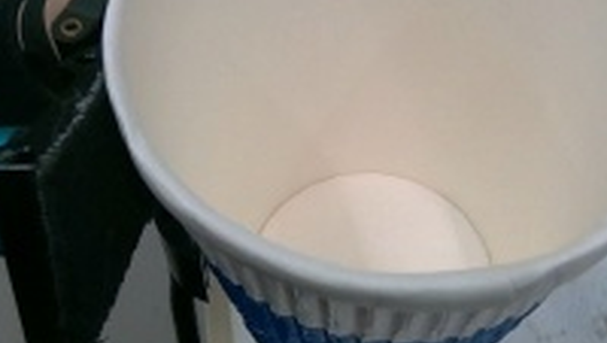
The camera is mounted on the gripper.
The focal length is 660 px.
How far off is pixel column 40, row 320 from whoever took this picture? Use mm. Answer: about 83 millimetres
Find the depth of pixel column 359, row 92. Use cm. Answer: about 15.3 centimetres
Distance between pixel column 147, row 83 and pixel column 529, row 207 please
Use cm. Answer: about 8.0 centimetres
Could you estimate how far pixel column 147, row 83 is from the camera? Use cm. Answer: about 9.0 centimetres
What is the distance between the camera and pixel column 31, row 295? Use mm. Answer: about 82 millimetres
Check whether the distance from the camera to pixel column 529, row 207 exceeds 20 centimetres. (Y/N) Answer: N
